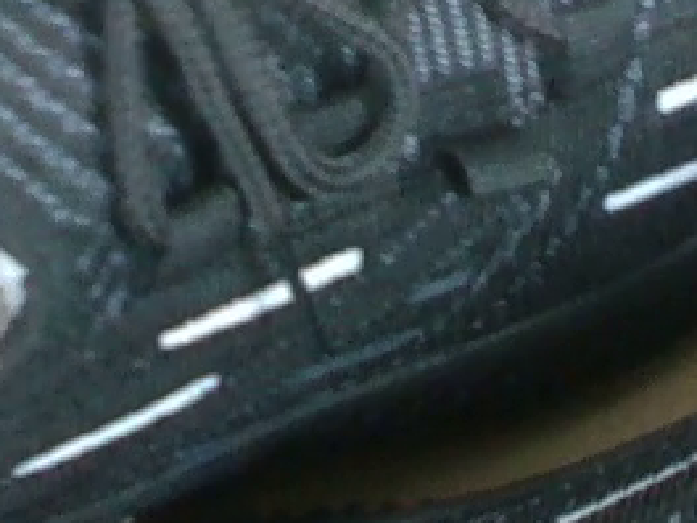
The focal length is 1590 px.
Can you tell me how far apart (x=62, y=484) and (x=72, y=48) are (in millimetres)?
49

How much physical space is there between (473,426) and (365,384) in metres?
0.038

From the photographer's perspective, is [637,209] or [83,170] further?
[637,209]

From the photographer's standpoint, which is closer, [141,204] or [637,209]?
[141,204]

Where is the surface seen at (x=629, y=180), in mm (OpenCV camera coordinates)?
(33, -9, 190)

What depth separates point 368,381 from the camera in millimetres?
192

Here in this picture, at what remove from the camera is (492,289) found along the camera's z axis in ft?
0.620

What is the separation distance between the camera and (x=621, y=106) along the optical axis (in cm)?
18.3

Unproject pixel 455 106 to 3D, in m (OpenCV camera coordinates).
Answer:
(0.011, -0.016, 0.167)

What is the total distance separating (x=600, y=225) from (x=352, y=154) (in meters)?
0.049

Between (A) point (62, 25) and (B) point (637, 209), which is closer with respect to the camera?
(A) point (62, 25)

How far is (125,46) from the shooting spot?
14.2cm

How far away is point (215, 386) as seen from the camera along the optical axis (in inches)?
6.66

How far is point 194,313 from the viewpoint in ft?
0.516

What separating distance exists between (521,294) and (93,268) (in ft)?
0.221

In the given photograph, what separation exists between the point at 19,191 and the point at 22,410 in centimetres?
2.4

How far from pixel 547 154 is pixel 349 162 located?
0.109 ft

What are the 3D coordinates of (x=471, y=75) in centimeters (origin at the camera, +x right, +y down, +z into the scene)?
(1.3, -1.9, 16.9)

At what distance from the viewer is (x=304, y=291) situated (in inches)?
6.53

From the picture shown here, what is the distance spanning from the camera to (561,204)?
185mm

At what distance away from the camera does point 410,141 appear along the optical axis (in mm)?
163
